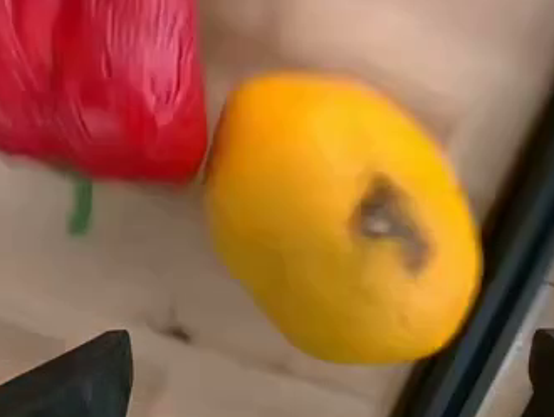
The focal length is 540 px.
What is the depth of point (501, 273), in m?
0.19
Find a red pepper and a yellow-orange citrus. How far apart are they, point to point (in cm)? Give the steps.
Red pepper: at (71, 64), depth ~ 11.2 cm
Yellow-orange citrus: at (343, 216), depth ~ 13.2 cm
Difference in the image plane ~ 6.5 cm
Depth difference = 13.2 - 11.2 = 2.0 cm
Distance = sqrt(difference in the image plane**2 + depth difference**2) = sqrt(6.5**2 + 2.0**2) = 6.8 cm
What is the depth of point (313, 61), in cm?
17.5
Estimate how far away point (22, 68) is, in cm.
11.2
